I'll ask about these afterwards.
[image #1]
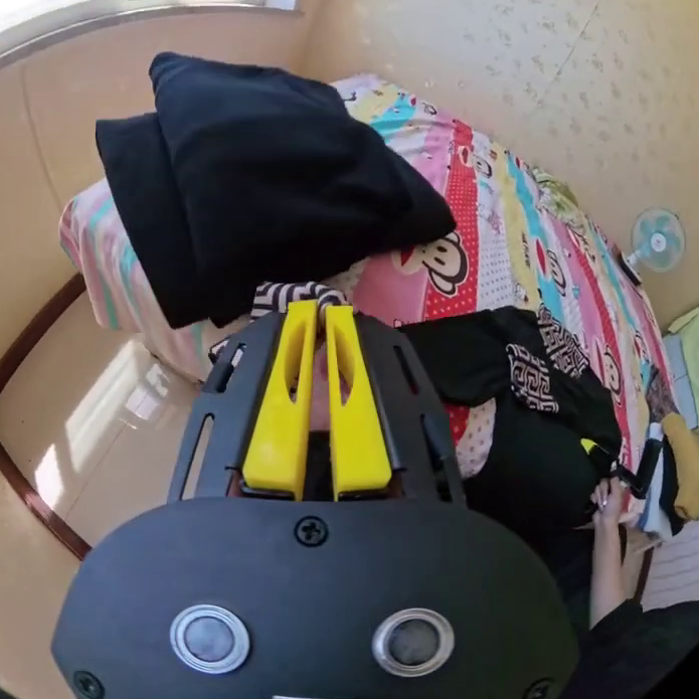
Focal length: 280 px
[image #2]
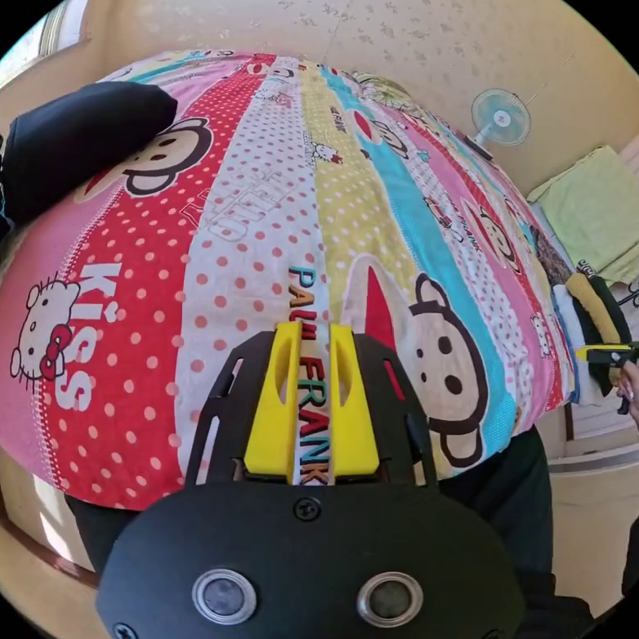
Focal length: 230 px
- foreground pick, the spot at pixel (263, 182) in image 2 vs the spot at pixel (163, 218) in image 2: The spot at pixel (163, 218) in image 2
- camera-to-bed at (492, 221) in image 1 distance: 27 inches
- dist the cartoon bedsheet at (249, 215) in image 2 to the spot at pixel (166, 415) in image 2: 7 inches
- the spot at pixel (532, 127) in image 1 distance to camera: 41 inches
